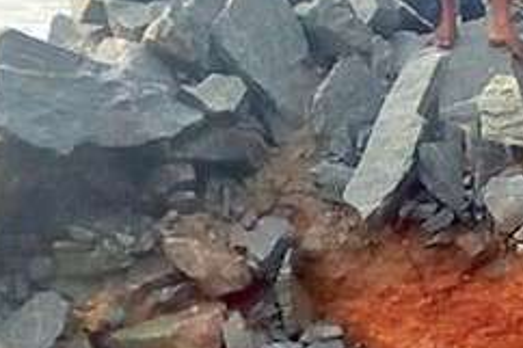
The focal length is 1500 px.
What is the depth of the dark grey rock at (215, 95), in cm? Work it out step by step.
Edges: (182, 88), (248, 88)
Physical size ≈ 33.7 cm
Size in pixels = 248 − 182 = 66 px
Distance = focal length × physical size ÷ size in pixels = 1500 × 33.7 ÷ 66 = 765.9 cm
